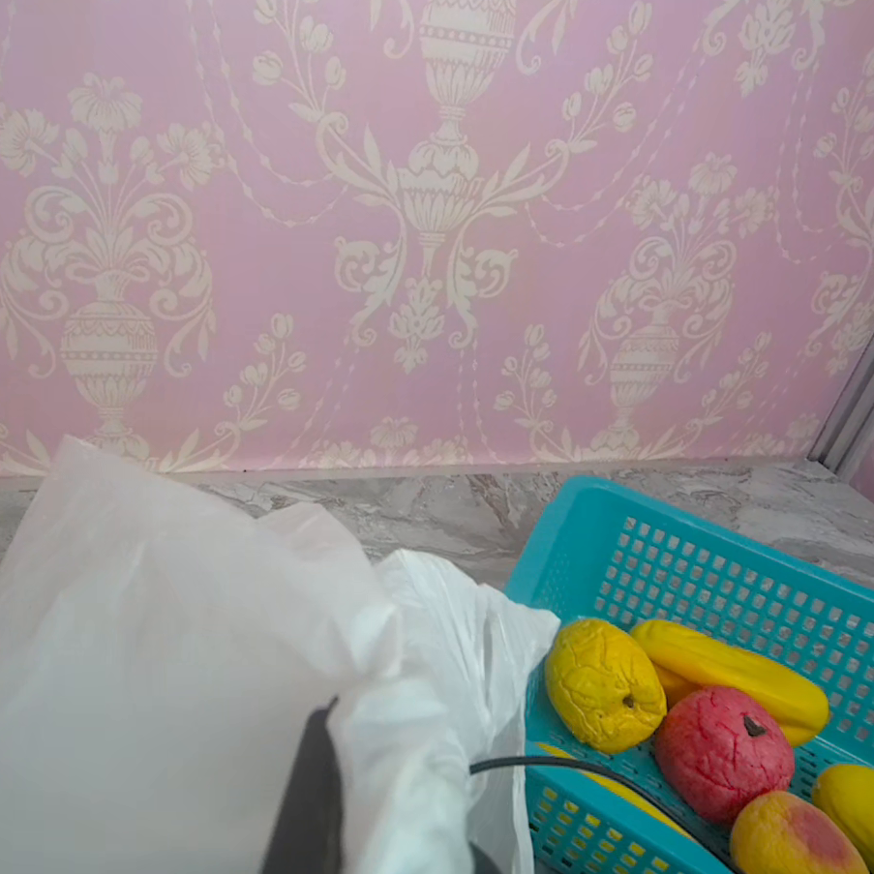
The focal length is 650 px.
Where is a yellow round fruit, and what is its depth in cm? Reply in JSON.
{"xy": [601, 675], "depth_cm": 42.8}
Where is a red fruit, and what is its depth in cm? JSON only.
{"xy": [724, 755], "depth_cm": 40.0}
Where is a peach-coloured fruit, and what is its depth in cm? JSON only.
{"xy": [789, 844], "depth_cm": 34.7}
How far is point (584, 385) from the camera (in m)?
0.74
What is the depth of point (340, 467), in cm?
70.2
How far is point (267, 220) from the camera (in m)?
0.57
